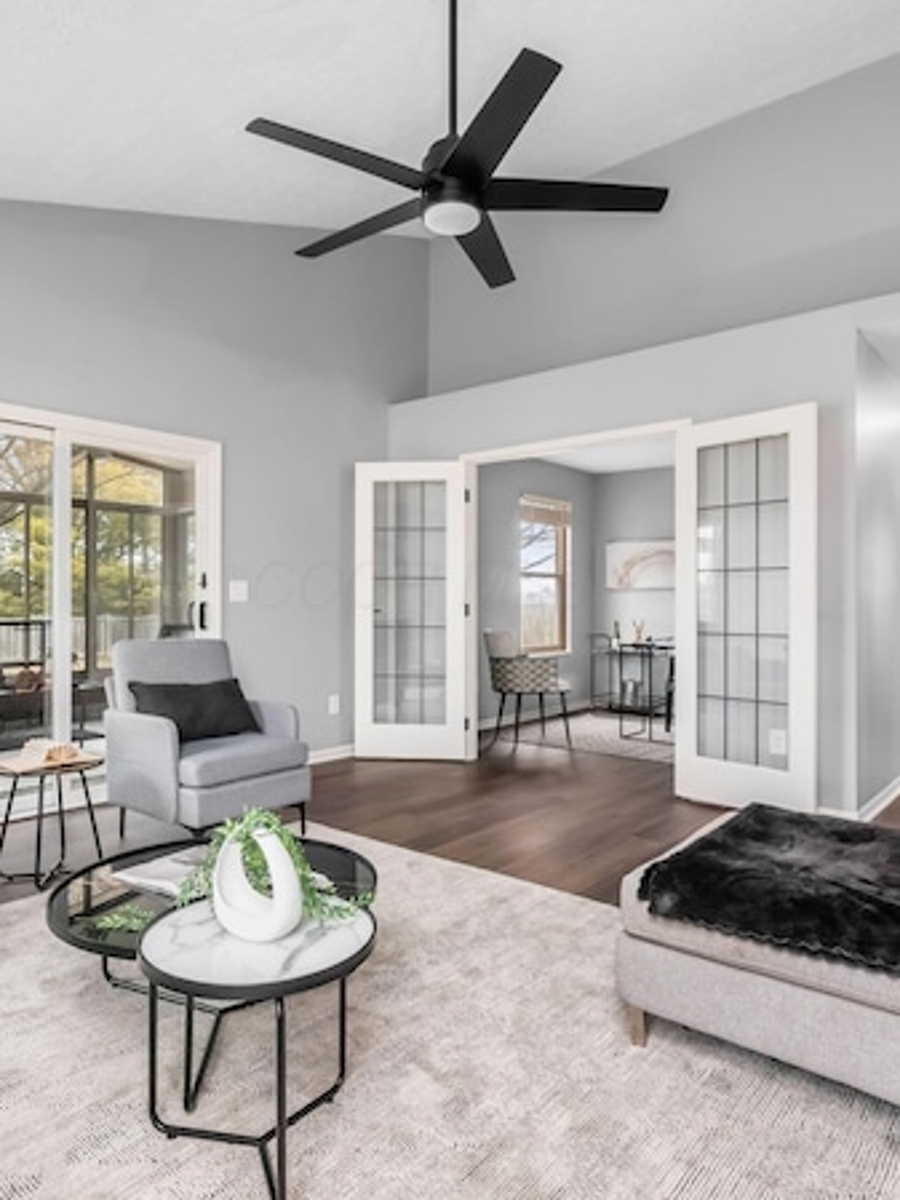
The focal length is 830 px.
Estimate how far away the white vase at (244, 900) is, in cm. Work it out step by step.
Endpoints: (262, 827), (262, 944)
Real size ~ 25.5 cm
Size in pixels = 944 - 827 = 117 px
Depth = focal length * real size / size in pixels = 830 * 25.5 / 117 = 180.9 cm
